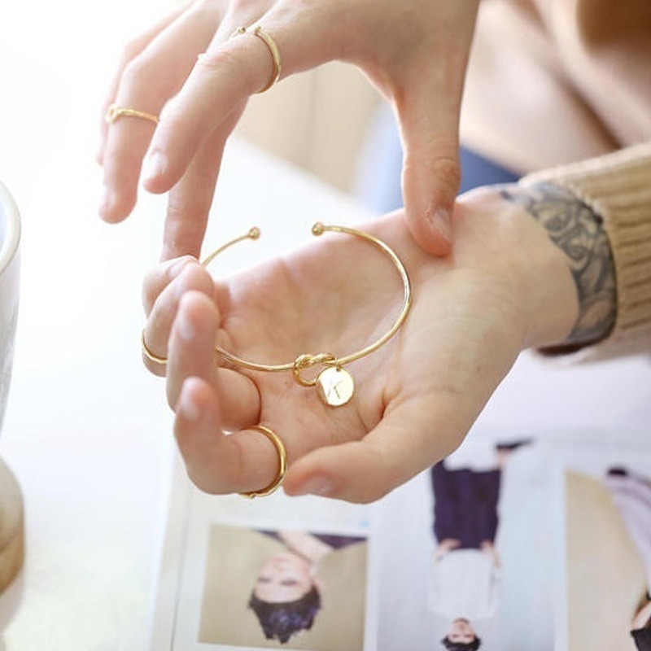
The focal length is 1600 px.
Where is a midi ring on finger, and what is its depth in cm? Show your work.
Pixel: (281, 464)
Edges: (265, 496), (275, 432)
Apparent size = √((275 - 265)² + (496 - 432)²) = 65 px
Actual size ≈ 1.8 cm
Depth = focal length × actual size / apparent size = 1600 × 1.8 / 65 = 44.3 cm
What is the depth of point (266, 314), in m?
0.499
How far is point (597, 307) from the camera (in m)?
0.556
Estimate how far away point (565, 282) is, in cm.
54.1
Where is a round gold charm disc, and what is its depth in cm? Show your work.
Pixel: (334, 386)
Edges: (331, 366), (338, 406)
Apparent size = √((338 - 331)² + (406 - 366)²) = 41 px
Actual size ≈ 1.2 cm
Depth = focal length × actual size / apparent size = 1600 × 1.2 / 41 = 46.8 cm
